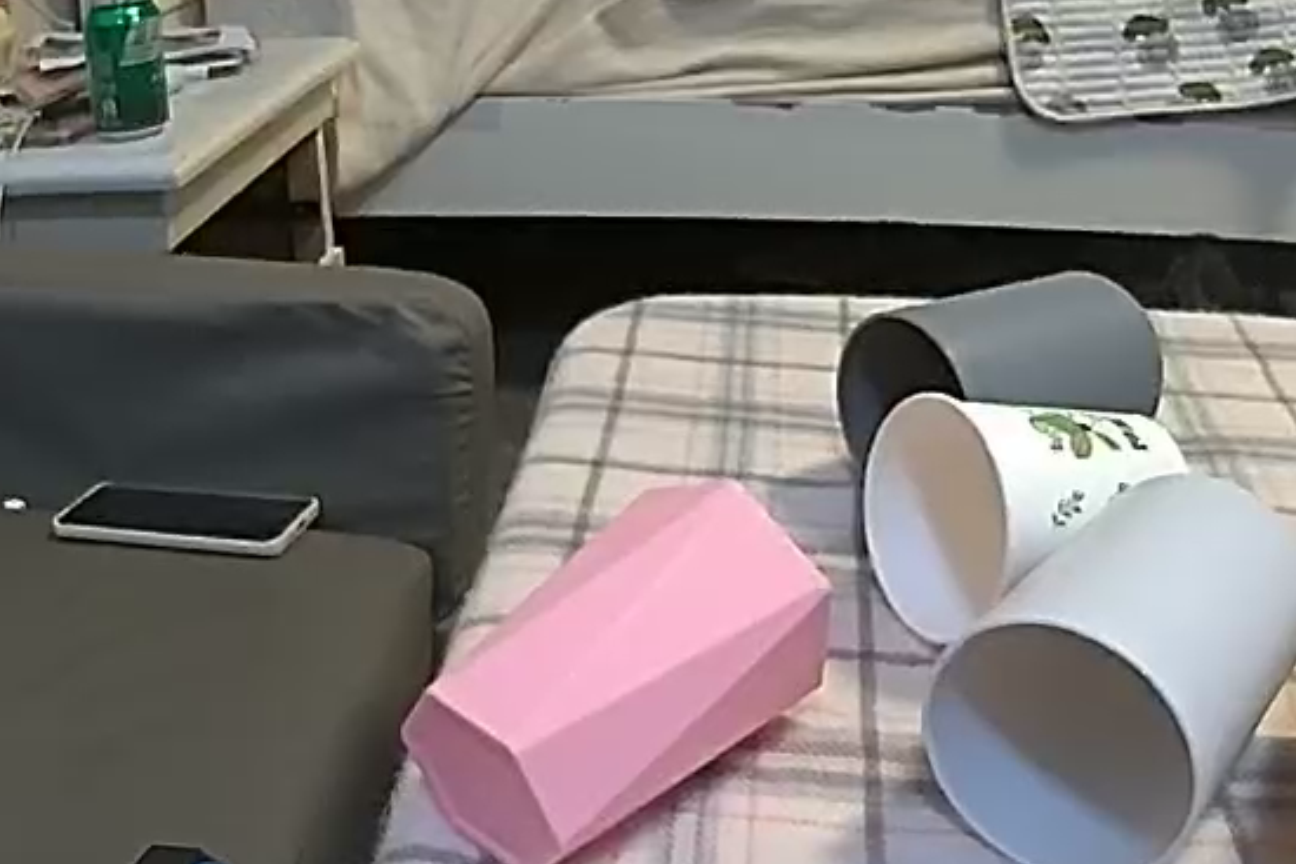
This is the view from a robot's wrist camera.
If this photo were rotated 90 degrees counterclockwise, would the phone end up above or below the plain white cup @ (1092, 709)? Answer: below
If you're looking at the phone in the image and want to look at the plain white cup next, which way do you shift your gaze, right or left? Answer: right
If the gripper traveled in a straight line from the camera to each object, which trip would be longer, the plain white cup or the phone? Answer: the phone
